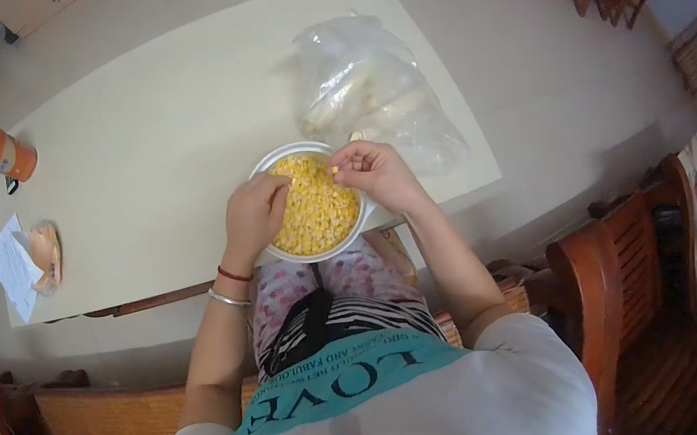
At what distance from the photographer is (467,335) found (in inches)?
15.48

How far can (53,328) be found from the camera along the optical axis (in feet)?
2.956

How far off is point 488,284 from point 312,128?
371mm

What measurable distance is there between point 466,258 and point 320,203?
0.235 metres

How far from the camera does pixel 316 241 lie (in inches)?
18.09

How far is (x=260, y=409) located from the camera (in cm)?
27.3

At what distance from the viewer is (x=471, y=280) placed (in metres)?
0.392

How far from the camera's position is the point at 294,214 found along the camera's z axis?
0.468 metres

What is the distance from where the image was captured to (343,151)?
387mm

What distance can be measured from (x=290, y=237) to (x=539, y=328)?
1.141ft

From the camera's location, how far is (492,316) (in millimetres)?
391

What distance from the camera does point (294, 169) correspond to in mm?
483

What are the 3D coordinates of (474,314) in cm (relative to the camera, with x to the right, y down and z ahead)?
(17.4, 13.0, 39.2)

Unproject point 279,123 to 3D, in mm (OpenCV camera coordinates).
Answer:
(-125, -176, 561)

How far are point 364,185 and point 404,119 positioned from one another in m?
0.213

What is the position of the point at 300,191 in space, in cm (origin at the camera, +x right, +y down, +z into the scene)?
(-7.3, -4.0, 48.2)

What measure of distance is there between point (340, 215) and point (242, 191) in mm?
161
